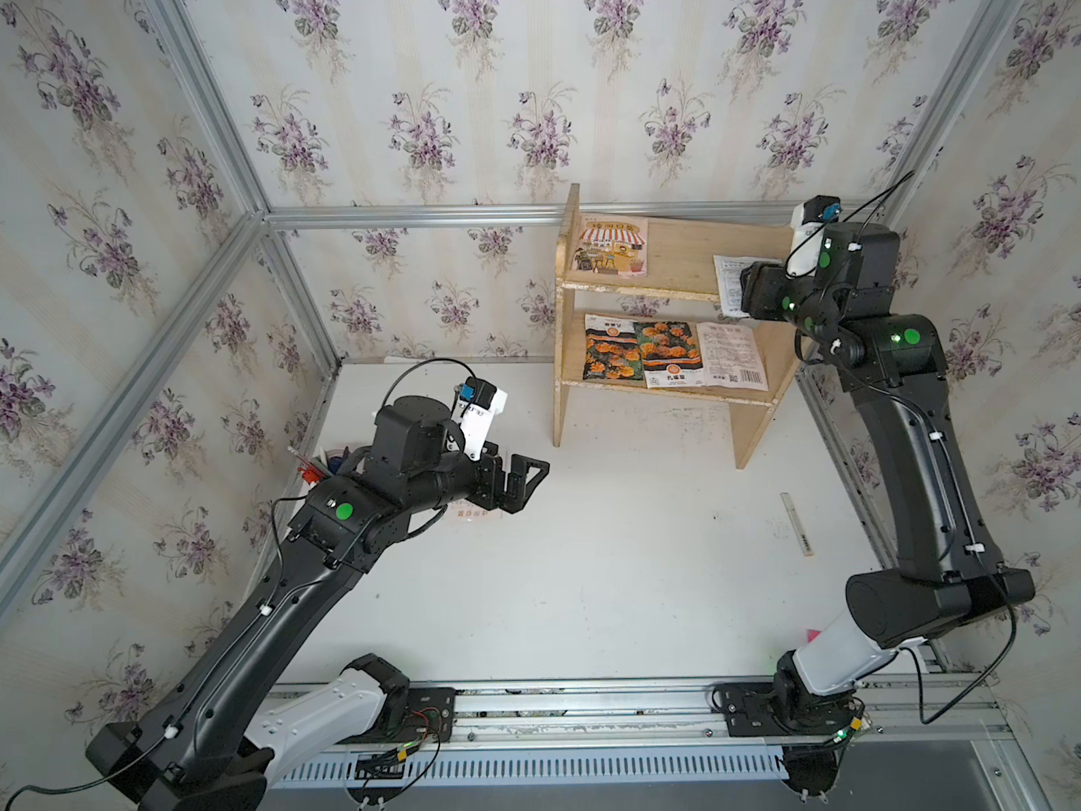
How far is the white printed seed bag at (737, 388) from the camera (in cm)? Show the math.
Edges: (706, 386), (768, 391)
True span ≈ 11.2 cm
Span in pixels = sqrt((768 - 706)^2 + (391 - 386)^2) = 62 px
Focal length ≈ 500 px
Distance from the camera = focal length * true span / span in pixels = 500 * 11.2 / 62 = 90.3 cm
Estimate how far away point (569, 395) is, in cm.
117.0
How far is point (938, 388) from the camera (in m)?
0.45
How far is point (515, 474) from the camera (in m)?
0.57
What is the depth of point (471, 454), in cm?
58.2
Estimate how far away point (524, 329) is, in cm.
120.2
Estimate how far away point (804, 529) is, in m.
0.94
